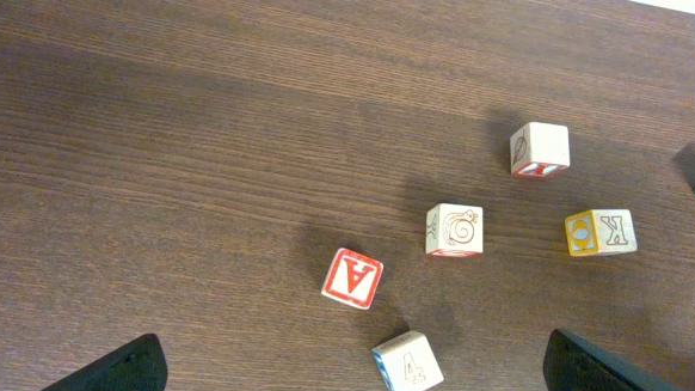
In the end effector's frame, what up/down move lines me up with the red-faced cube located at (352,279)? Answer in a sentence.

For the arm to point straight at the red-faced cube located at (352,279), its up/down shift in the end effector's frame is 2.7 inches down.

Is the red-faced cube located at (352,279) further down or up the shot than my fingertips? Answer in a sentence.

The red-faced cube located at (352,279) is further up in the shot.

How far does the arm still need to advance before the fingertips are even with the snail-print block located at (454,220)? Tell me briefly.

Close to 6.3 inches.

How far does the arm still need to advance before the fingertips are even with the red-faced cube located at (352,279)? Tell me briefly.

Close to 5.1 inches.

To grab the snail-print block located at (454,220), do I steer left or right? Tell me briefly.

Right, I think.

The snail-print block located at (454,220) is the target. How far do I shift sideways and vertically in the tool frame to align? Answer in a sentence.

It's 2.6 inches to the right and 1.8 inches down.

